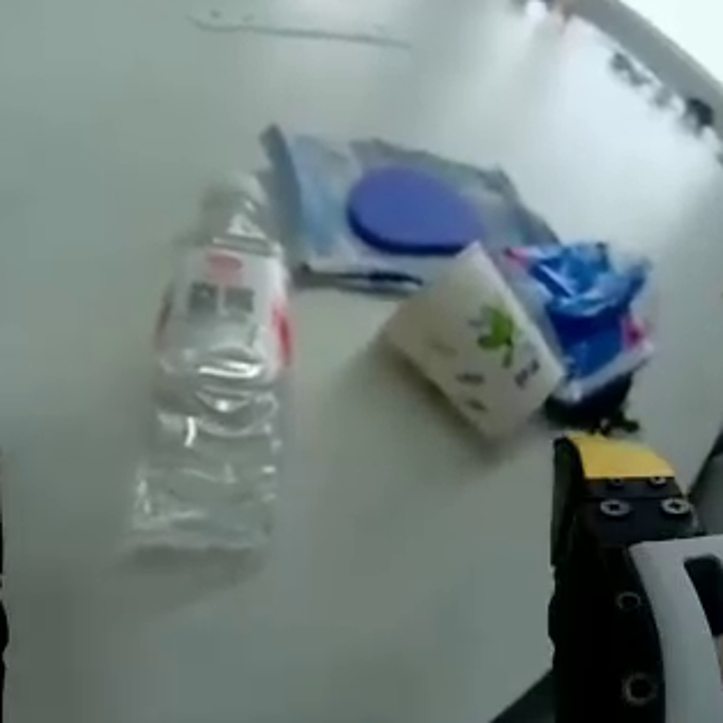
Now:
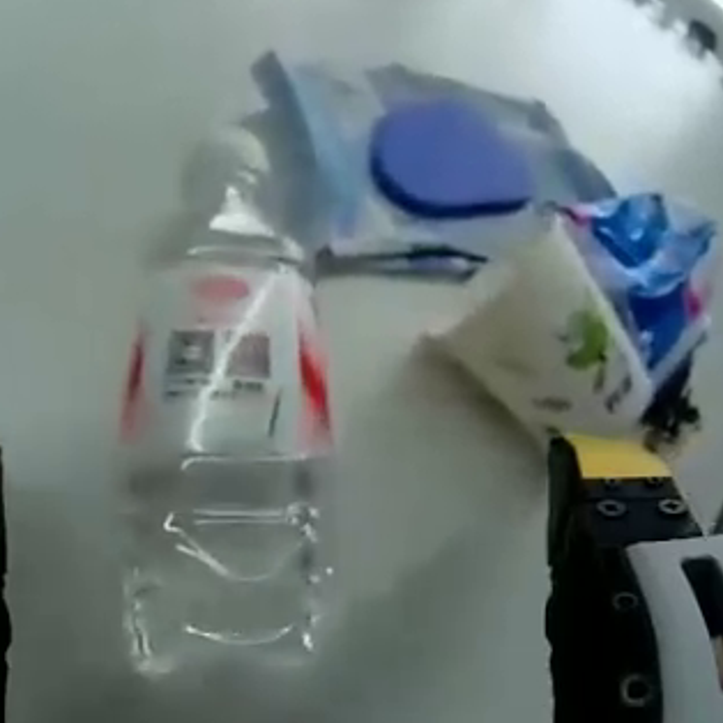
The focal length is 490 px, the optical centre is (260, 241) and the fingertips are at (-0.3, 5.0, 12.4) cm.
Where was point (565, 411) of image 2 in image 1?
[481, 384]
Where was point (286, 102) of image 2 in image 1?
[284, 163]
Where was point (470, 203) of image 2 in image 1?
[426, 244]
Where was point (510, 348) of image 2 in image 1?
[433, 331]
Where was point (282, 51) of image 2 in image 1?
[284, 125]
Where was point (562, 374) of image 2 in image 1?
[476, 352]
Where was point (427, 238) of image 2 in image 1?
[385, 266]
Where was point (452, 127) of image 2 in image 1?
[416, 187]
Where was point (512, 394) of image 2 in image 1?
[441, 374]
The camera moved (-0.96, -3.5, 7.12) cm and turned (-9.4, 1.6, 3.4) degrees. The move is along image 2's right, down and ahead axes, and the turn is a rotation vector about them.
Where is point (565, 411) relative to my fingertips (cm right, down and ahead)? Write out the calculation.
Match in image 1: (481, 384)
Lens distortion: too large to triangulate
Depth by eye ≈ 14.3 cm
Right of the camera ≈ 10.9 cm
Down from the camera ≈ 6.1 cm
From the fingertips = (right, down, depth) - fingertips = (10.9, 6.1, 14.3) - (-0.3, 5.0, 12.4) = (11.2, 1.1, 1.9) cm
If I closed now, would that point be between the fingertips? no
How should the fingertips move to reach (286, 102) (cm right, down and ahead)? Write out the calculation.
Match in image 1: (284, 163)
Lens distortion: small
With the camera's turn undone = (284, 163) rotated by (9.4, -1.6, -3.4) degrees = (264, 77)
Shift in y = 77 - 102 = -25 px
Pixels from centre = 77 - 241 = -164 px
Depth = (focal length · move down - pixels from centre · move ahead) / shift = (490 · (-3.5) - (-164) · 7.12) / (-25) = (-1715 - (-1167.68)) / (-25) = -547.32 / (-25) = 21.9 cm
Right of the camera ≈ 1.2 cm
Down from the camera ≈ -6.4 cm
From the fingertips = (right, down, depth) - fingertips = (1.2, -6.4, 21.9) - (-0.3, 5.0, 12.4) = (1.5, -11.4, 9.5) cm
If I closed now, would that point be between the fingertips? no
